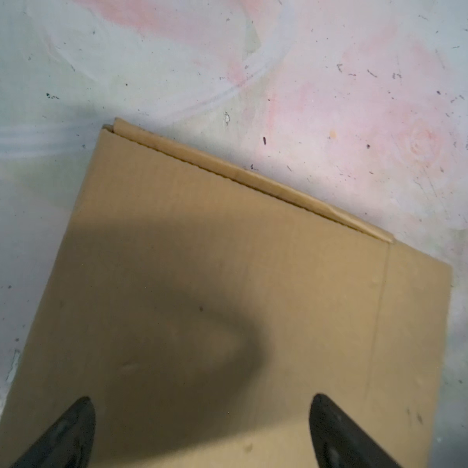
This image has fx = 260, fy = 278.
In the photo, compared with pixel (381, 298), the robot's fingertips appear lower.
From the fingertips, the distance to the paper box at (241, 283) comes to 4.9 cm.
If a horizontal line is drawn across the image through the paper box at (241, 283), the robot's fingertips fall below it.
